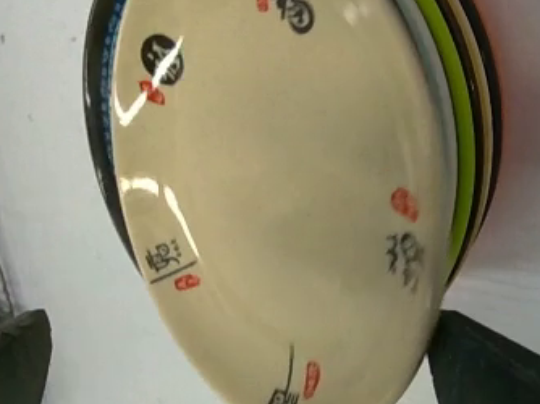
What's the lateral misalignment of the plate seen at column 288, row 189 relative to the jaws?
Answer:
Right 0.6 inches
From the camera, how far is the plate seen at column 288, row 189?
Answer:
6.7 inches
